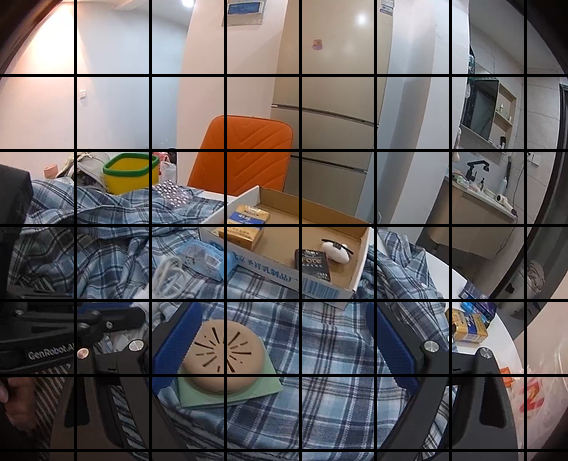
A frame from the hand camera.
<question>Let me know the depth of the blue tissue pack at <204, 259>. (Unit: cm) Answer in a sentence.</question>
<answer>The camera is separated from the blue tissue pack at <204, 259> by 27 centimetres.</answer>
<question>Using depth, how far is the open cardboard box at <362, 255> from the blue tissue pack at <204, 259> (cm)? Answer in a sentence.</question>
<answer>The direct distance between the open cardboard box at <362, 255> and the blue tissue pack at <204, 259> works out to 23 centimetres.</answer>
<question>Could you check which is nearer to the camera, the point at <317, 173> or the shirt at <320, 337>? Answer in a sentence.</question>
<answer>From the camera's viewpoint, the closer of the point at <317, 173> and the shirt at <320, 337> is the shirt at <320, 337>.</answer>
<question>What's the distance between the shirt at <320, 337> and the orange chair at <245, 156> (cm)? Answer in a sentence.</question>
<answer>A string stretched from the shirt at <320, 337> to the orange chair at <245, 156> would measure 60 centimetres.</answer>
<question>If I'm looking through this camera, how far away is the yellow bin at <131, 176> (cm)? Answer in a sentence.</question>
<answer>The yellow bin at <131, 176> has a depth from the camera of 36 centimetres.</answer>
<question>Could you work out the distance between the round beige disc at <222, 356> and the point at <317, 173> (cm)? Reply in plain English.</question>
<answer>Straight-line distance, the round beige disc at <222, 356> to the point at <317, 173>: 99 centimetres.</answer>
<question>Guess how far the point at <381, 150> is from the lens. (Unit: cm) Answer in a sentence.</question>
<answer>Relative to the camera, the point at <381, 150> sits at a depth of 137 centimetres.</answer>
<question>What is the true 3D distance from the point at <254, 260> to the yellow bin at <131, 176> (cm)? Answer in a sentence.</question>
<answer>The segment joining the point at <254, 260> and the yellow bin at <131, 176> has a length of 33 centimetres.</answer>
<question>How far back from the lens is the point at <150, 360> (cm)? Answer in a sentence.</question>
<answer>In camera coordinates, the point at <150, 360> has a depth of 6 centimetres.</answer>
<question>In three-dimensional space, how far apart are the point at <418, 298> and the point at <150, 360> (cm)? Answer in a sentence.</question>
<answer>A straight line from the point at <418, 298> to the point at <150, 360> would be 32 centimetres long.</answer>
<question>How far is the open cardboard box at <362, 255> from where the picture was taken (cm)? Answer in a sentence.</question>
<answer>Seen from the camera, the open cardboard box at <362, 255> lies at a depth of 31 centimetres.</answer>
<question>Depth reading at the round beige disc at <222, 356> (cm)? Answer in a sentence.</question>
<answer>The picture puts the round beige disc at <222, 356> at a depth of 17 centimetres.</answer>
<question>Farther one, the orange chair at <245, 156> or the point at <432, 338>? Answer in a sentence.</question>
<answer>As for the orange chair at <245, 156> and the point at <432, 338>, the farther away is the orange chair at <245, 156>.</answer>
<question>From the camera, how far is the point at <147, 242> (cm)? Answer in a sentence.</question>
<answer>Looking through the camera, the point at <147, 242> is about 30 centimetres away.</answer>
